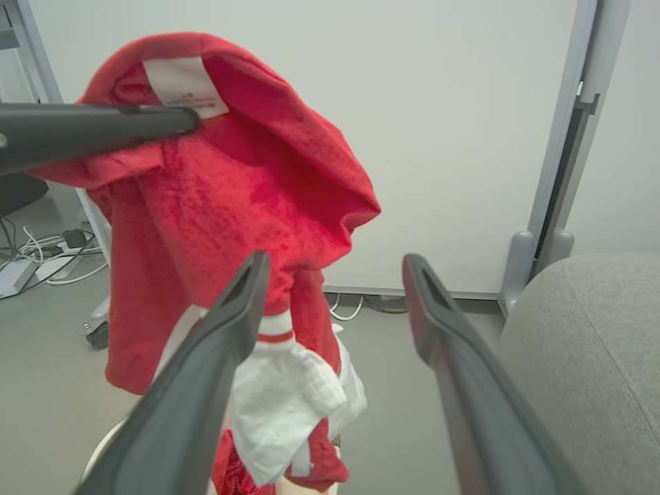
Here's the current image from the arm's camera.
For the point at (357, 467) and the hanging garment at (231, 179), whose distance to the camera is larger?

point at (357, 467)

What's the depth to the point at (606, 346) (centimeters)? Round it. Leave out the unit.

30

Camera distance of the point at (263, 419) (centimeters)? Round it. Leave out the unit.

15

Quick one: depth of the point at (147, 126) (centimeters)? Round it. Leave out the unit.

13

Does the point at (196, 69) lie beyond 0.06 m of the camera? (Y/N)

Y

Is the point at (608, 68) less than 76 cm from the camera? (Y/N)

Y

